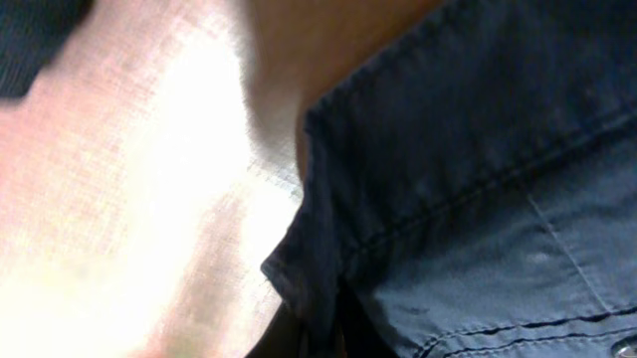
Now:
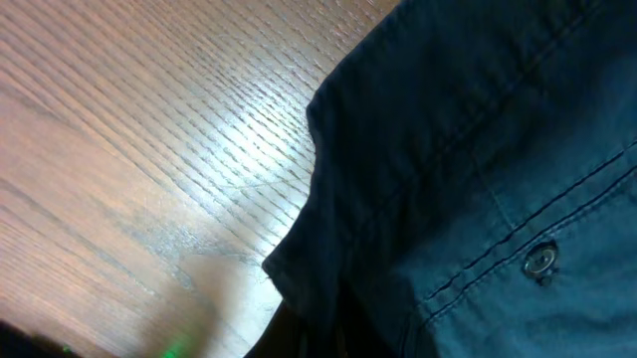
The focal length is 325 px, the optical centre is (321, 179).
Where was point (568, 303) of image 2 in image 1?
out of view
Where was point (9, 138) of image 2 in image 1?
out of view
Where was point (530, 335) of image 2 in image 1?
out of view
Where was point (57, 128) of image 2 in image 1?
out of view
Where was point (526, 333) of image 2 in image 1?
out of view
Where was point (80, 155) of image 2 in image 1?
out of view
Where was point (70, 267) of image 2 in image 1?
out of view
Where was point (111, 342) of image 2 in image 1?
out of view
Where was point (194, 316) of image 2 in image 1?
out of view
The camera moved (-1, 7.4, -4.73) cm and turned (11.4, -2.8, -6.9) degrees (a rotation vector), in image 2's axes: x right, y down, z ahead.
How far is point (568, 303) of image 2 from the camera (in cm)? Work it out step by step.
Match in image 1: out of view, so can't triangulate
Depth by eye ≈ 17.3 cm
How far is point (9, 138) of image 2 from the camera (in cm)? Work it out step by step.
Match in image 1: out of view, so can't triangulate
Depth by eye ≈ 17.5 cm
